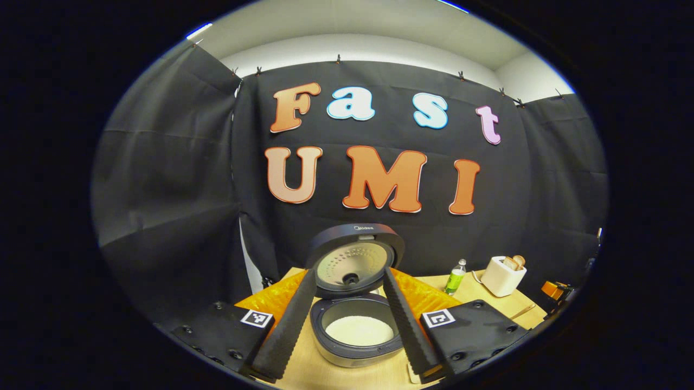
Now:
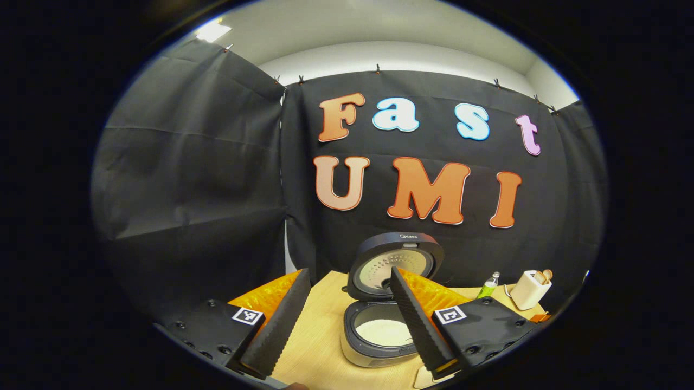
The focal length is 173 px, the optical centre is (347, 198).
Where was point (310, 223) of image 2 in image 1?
[265, 218]
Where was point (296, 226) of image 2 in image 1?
[250, 222]
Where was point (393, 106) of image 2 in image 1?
[350, 95]
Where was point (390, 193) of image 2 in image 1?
[345, 183]
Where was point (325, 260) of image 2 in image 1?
[285, 257]
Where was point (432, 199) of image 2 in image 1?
[388, 187]
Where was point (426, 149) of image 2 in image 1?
[382, 137]
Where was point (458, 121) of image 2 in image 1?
[416, 110]
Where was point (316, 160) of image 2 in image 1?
[268, 152]
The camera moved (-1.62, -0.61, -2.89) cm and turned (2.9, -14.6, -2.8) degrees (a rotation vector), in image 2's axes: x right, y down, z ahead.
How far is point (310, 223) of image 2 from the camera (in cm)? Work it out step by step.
In image 1: (265, 218)
Lens distortion: too large to triangulate
Depth by eye ≈ 108.3 cm
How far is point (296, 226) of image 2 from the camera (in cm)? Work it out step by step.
In image 1: (250, 222)
Lens distortion: too large to triangulate
Depth by eye ≈ 108.0 cm
